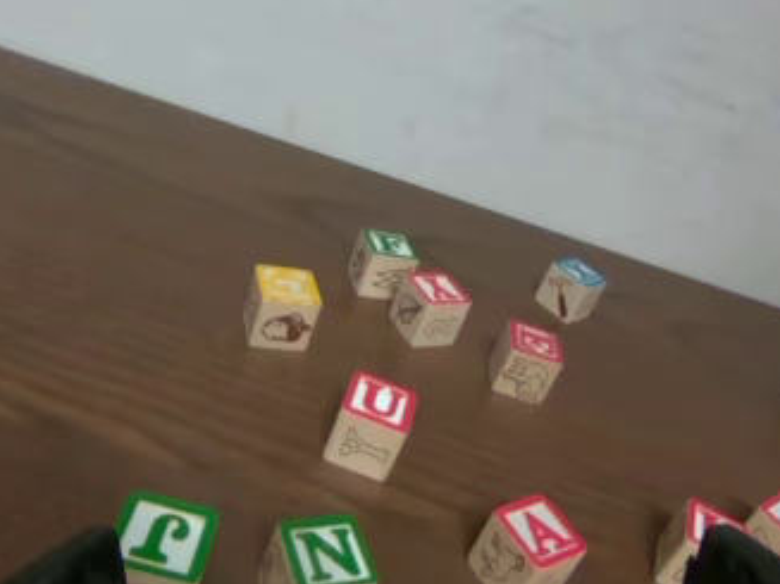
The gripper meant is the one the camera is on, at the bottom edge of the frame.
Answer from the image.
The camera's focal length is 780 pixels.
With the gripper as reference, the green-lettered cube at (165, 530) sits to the left.
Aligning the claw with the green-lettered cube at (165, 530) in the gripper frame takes 7.5 centimetres to the left and 10.6 centimetres down.
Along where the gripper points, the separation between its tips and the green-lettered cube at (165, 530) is 12.0 centimetres.
